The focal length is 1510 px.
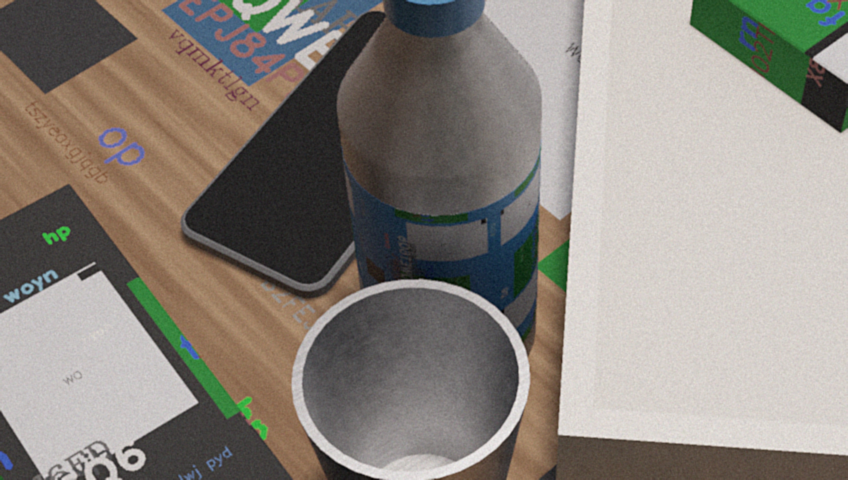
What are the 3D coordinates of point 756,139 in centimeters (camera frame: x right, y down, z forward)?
(13.6, -4.1, 61.9)

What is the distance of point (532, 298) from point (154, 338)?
0.443 feet

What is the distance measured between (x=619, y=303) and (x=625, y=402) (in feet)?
0.143

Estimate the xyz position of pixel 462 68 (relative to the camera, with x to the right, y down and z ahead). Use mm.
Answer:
(11, -50, 441)

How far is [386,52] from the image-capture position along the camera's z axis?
1.464ft

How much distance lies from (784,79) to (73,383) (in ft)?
1.050

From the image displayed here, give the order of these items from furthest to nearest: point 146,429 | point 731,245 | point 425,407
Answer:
point 731,245 > point 425,407 > point 146,429

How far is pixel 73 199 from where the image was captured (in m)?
0.528

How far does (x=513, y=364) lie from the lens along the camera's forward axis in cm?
46.1

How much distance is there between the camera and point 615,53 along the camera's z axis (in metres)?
0.652

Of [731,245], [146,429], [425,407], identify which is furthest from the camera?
[731,245]

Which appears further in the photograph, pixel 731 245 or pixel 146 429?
pixel 731 245

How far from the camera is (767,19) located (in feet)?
2.034

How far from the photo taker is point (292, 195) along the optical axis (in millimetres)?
604

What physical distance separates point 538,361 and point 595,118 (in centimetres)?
9.4

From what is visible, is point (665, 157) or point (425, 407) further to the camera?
point (665, 157)

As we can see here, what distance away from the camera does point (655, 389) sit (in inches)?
21.56

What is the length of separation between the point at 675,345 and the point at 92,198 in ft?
0.797

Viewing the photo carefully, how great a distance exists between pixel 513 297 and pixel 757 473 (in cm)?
10.5

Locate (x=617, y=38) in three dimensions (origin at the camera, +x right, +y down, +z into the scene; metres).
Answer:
(0.084, -0.088, 0.658)

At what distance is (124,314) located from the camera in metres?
0.497

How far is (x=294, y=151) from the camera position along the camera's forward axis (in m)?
0.619
